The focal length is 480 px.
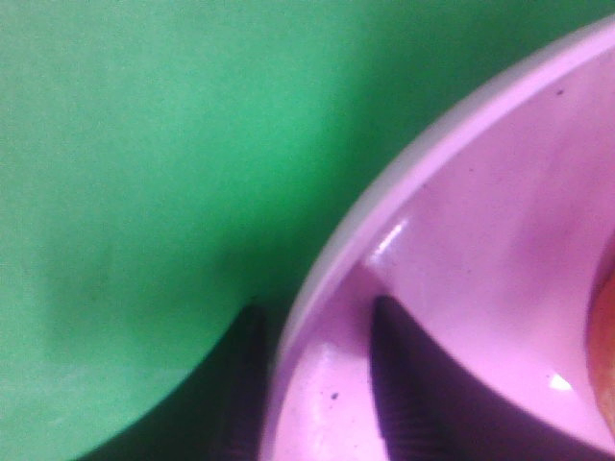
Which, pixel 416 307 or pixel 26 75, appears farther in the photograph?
pixel 416 307

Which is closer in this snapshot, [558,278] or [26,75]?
[26,75]

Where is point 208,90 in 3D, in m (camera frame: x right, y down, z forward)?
(-0.020, -0.025, 0.098)

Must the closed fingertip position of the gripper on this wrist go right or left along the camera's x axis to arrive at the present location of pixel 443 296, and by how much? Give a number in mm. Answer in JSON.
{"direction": "right", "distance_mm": 33}

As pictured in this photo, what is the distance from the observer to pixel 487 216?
110 millimetres

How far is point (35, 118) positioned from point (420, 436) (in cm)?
9.1

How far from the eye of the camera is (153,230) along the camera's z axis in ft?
0.350

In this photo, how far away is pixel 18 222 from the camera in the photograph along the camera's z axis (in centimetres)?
10.2

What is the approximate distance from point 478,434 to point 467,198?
0.053m

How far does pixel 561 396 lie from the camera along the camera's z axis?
133 mm

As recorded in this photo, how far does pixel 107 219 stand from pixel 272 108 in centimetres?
4.3

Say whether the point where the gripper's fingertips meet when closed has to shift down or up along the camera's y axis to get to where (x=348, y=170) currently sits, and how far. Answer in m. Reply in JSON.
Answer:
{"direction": "up", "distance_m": 0.041}

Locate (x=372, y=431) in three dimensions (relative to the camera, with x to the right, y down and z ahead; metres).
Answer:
(0.014, 0.046, 0.101)

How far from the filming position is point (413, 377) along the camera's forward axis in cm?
8.5

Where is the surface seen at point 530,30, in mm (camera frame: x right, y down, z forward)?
(47, -39, 103)

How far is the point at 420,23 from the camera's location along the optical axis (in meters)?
0.099

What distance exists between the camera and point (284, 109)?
0.101 meters

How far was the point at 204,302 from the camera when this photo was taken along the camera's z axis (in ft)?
0.376

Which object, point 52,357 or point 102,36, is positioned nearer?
point 102,36

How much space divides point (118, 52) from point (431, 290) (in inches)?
3.36

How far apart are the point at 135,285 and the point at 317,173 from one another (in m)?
0.049

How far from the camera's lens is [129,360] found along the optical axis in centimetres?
11.8

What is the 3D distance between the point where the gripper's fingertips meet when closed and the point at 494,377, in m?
0.050

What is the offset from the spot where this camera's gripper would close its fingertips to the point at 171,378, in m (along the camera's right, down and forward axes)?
(-0.034, 0.010, 0.000)

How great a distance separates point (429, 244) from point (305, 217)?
0.029m
